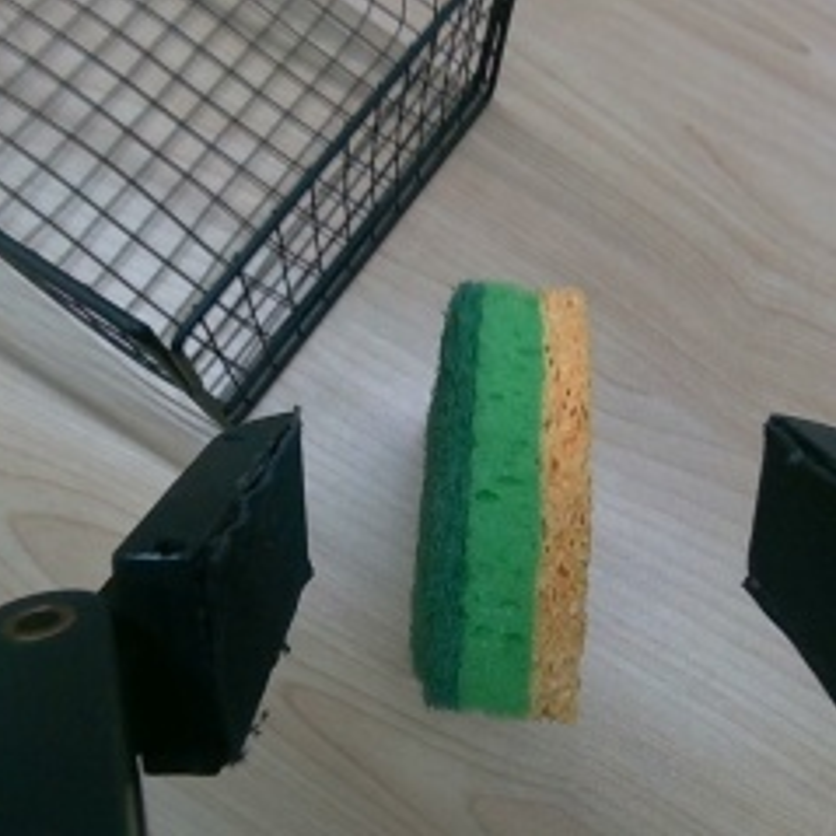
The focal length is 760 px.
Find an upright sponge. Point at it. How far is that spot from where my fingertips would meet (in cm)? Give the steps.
Where the fingertips would meet: pixel (524, 460), depth ≈ 11.2 cm
Upright sponge: pixel (501, 505), depth ≈ 12.4 cm
Ahead = object depth − fingertip depth = 12.4 − 11.2 = 1.2 cm
Right of the fingertips ≈ -0.3 cm
Down from the fingertips ≈ 0.8 cm
Total distance = √(ahead² + right² + down²) = √(1.2² + (-0.3)² + 0.8²) = 1.5 cm
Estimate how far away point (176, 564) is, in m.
0.068
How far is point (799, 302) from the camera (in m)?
0.255
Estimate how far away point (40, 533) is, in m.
0.208
